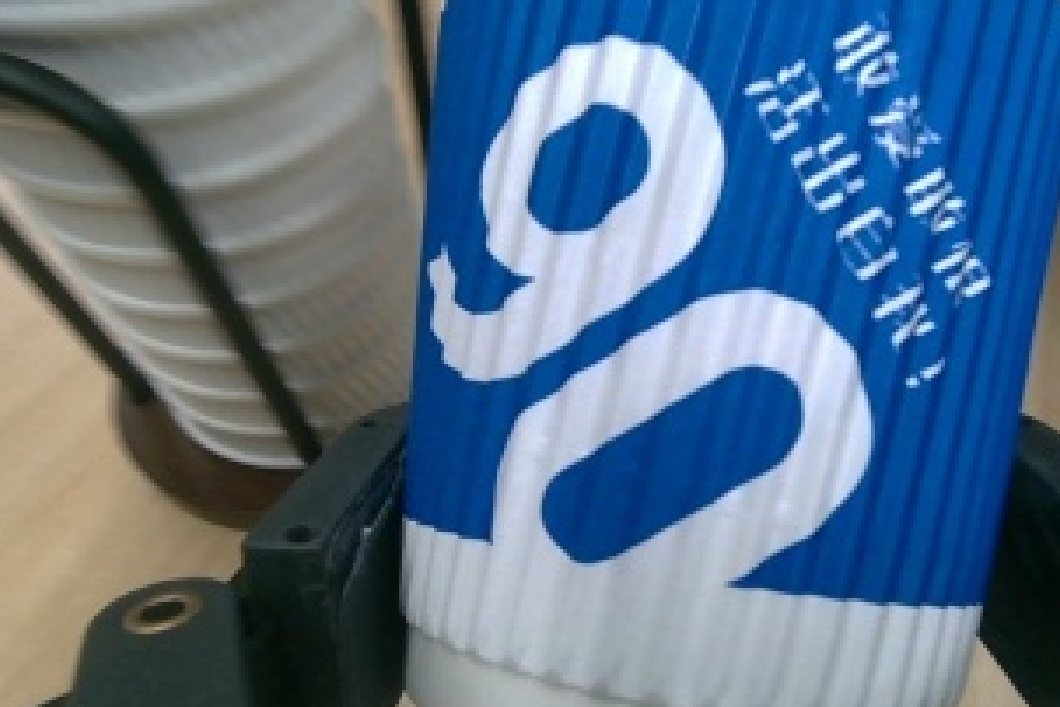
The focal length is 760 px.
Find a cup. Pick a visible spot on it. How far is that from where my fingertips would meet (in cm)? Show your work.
Where the fingertips would meet: at (674, 456), depth: about 11.4 cm
Cup: at (750, 166), depth: about 5.7 cm
Forward = object depth - fingertip depth = 5.7 - 11.4 = -5.7 cm
Right of the fingertips: about 0.1 cm
Down from the fingertips: about -2.6 cm
Straight-line distance = sqrt(forward^2 + right^2 + down^2) = sqrt((-5.7)^2 + 0.1^2 + (-2.6)^2) = 6.3 cm
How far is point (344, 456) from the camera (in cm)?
8.5
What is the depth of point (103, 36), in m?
0.109
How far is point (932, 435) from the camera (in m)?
0.062
